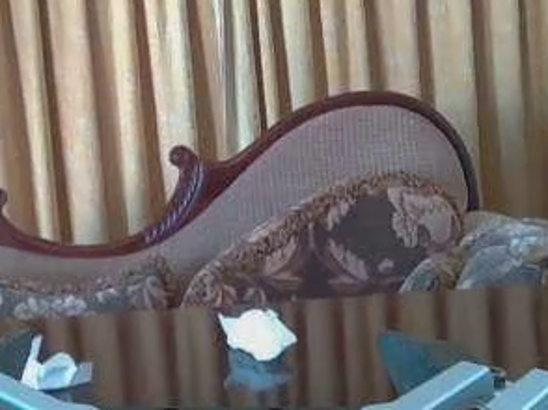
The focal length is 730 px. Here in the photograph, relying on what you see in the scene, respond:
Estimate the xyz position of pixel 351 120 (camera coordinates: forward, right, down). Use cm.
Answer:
(208.6, 21.1, -24.0)

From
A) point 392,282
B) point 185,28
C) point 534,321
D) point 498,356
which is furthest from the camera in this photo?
point 185,28

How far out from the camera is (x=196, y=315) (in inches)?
34.11

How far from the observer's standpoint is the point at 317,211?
1863mm

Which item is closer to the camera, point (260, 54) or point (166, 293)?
point (166, 293)

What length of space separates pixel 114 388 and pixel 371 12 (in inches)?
87.94

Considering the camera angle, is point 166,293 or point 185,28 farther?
point 185,28

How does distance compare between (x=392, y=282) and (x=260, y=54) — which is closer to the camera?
(x=392, y=282)

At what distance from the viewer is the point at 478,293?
0.907m

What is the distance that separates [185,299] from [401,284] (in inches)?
20.73

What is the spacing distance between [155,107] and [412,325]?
1.958 metres

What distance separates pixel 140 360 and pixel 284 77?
203.6 cm

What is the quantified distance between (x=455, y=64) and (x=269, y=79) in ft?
2.159

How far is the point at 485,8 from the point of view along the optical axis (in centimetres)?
267.3

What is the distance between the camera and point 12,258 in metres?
2.017

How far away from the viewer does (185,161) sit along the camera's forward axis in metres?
2.091

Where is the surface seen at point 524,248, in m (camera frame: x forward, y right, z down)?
(1.627, 0.522, 0.090)

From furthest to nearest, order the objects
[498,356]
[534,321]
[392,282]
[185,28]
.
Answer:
[185,28] > [392,282] > [534,321] > [498,356]

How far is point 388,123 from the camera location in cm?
208.2

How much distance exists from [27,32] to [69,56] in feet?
0.591

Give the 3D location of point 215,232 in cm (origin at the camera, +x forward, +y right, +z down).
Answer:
(205.9, -16.8, 7.4)

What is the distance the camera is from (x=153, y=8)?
254.6 cm

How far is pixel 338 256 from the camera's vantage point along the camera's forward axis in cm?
183.9
